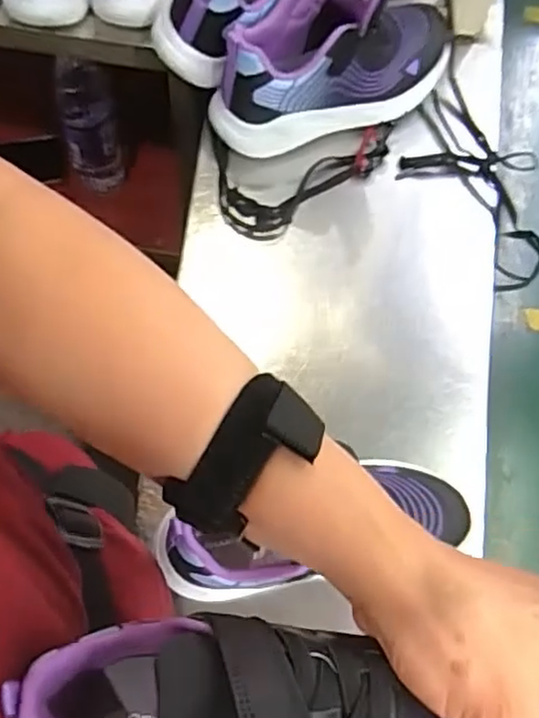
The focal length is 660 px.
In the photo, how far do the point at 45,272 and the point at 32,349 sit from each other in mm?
29

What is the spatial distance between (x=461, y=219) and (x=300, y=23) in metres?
0.216

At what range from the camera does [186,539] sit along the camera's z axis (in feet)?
1.268

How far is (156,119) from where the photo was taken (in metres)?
0.890

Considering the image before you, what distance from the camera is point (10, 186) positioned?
9.91 inches

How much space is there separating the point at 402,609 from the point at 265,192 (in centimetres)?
50.0

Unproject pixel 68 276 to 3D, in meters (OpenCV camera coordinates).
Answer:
(-0.075, -0.027, 0.248)

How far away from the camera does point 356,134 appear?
2.126ft

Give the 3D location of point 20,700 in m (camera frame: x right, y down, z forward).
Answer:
(-0.094, 0.130, 0.225)

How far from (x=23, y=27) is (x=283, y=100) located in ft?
0.820

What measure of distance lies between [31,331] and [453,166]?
0.504 m

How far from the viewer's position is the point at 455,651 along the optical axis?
20.3 cm

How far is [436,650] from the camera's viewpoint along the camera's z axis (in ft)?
0.674

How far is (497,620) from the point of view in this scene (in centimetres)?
20.9

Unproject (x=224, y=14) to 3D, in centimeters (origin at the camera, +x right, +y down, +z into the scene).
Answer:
(-3.7, -26.1, 57.4)

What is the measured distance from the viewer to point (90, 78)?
0.853 metres

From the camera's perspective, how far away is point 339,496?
0.730ft
